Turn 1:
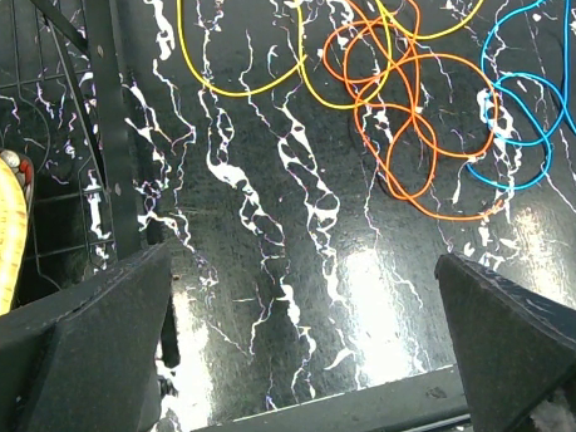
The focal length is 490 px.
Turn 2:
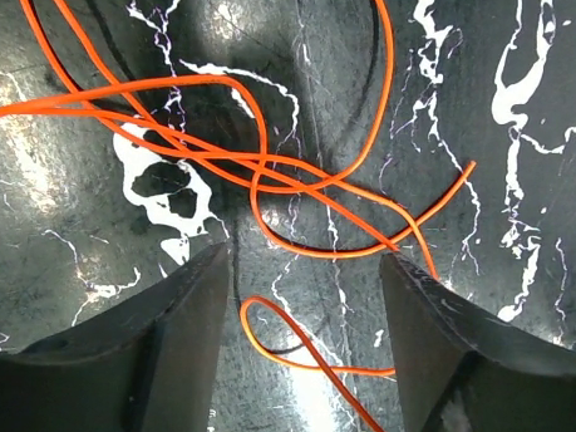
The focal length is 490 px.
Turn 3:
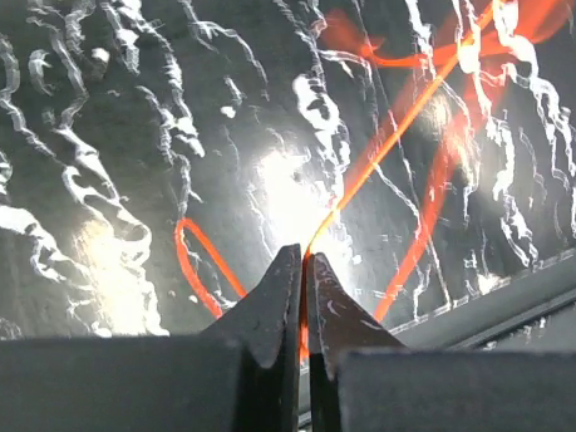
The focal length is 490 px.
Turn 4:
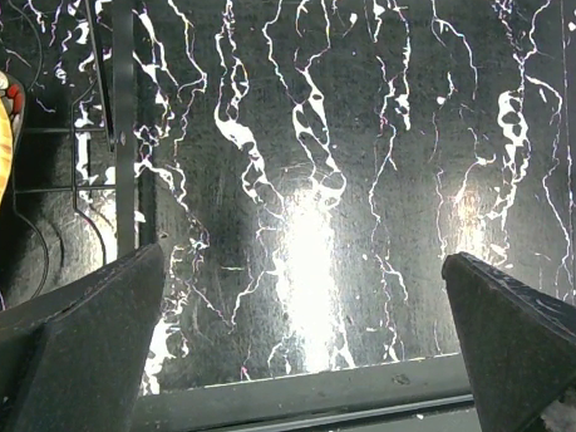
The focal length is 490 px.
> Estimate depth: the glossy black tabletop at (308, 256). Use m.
Roughly 0.353 meters.
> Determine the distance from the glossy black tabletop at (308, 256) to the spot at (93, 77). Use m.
Roughly 0.189 meters.
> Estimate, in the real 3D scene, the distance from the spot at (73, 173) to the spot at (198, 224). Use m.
Roughly 0.085 meters.
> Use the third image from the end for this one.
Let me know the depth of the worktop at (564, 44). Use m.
Roughly 0.169 meters.
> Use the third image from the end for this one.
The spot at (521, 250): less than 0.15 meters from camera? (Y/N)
N.
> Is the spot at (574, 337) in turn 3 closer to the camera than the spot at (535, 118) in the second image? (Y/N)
N.
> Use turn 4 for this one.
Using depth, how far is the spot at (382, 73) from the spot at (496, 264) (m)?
Roughly 0.173 meters.
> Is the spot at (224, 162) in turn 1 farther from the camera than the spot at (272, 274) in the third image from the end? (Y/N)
Y.
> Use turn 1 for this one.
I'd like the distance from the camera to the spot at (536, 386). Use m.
Roughly 0.090 meters.
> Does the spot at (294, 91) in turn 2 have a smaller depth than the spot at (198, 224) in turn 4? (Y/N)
Y.
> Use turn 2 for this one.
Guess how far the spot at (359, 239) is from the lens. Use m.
Roughly 0.183 meters.
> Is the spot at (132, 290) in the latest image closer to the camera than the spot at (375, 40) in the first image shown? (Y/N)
Y.
